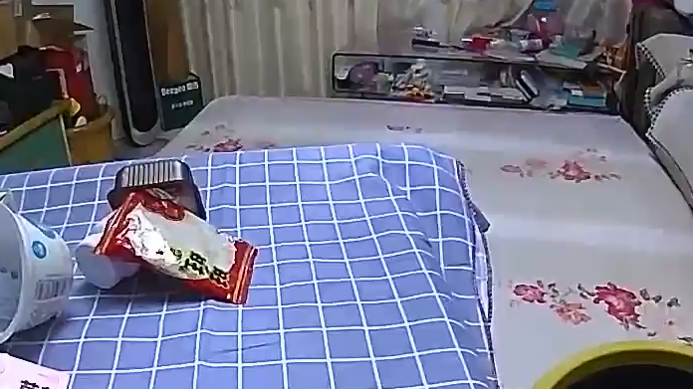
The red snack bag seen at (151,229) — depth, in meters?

The range from the camera to the red snack bag seen at (151,229) is 0.435 meters.

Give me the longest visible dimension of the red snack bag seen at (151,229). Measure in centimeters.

The true length of the red snack bag seen at (151,229), not its pixel size, is 11.0 centimeters.

